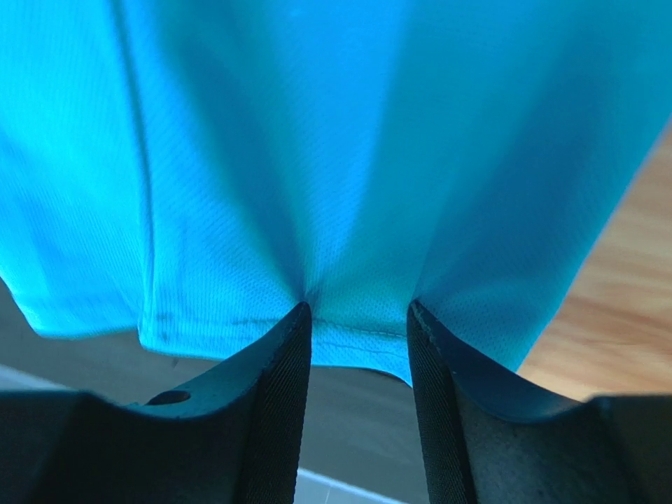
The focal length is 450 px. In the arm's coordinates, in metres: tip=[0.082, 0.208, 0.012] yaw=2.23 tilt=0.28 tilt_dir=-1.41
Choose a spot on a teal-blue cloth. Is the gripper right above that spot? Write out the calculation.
Teal-blue cloth: pixel (212, 162)
Spot straight below the gripper: (362, 302)
Offset right in the image: about -0.039 m
Offset up in the image: about 0.051 m
Image right, in the arm's axes = (cos(yaw), sin(yaw)) = (cos(2.23), sin(2.23)) = (-0.612, 0.790)
Image up, in the arm's axes = (-sin(yaw), cos(yaw)) = (-0.790, -0.612)
Move = offset right * image right + offset up * image up = -0.039 * (-0.612, 0.790) + 0.051 * (-0.790, -0.612) = (-0.016, -0.062) m
Target = tip + move = (0.082, 0.208) + (-0.016, -0.062) = (0.066, 0.146) m
Length of the move = sqrt((-0.016)^2 + (-0.062)^2) = 0.064 m
Lined up (within 0.02 m)? 0.064 >= 0.02, so no
